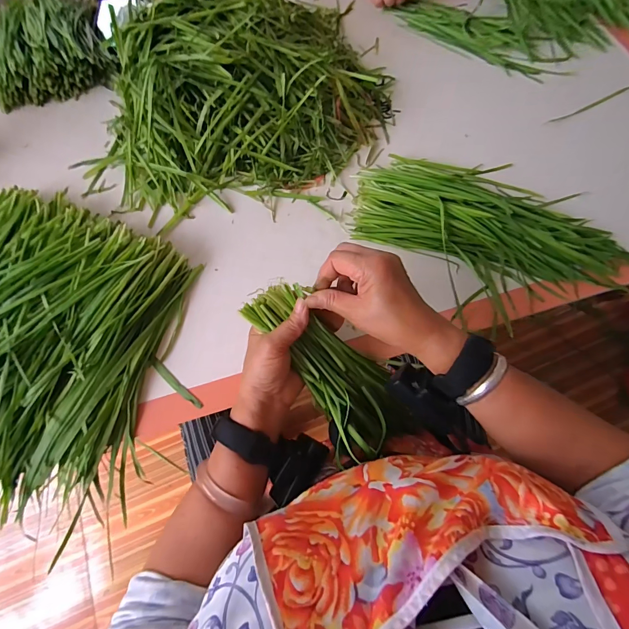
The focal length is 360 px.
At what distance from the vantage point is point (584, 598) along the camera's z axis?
18.1 cm

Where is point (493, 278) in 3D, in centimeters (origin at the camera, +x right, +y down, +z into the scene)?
(22.3, -4.5, 44.1)

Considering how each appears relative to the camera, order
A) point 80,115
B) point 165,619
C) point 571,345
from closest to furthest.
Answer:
point 165,619 → point 80,115 → point 571,345

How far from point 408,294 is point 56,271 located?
39.8 centimetres

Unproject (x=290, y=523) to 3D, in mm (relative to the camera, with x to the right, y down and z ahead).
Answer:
(-17, 150, 260)

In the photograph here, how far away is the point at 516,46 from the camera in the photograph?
23.11 inches

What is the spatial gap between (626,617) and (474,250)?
0.357 m

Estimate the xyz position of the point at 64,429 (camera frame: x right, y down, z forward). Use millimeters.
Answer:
(-261, 119, 372)

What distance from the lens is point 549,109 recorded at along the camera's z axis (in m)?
0.540

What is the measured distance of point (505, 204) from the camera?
0.441 meters

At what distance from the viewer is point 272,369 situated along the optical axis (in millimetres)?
344

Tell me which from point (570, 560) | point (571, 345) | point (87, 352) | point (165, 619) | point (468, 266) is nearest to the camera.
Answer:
point (570, 560)

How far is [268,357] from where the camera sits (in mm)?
343

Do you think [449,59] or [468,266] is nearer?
[468,266]

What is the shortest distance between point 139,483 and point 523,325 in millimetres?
1340

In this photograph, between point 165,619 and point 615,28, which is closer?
point 165,619

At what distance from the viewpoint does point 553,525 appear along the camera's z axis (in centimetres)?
21.0

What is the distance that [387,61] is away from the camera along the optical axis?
1.937 feet

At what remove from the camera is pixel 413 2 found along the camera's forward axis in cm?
63.5

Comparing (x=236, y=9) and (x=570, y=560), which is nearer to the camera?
(x=570, y=560)

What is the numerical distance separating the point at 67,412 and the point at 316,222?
0.361 metres

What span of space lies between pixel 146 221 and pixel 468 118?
49.2 cm

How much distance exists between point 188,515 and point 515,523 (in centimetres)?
25.7
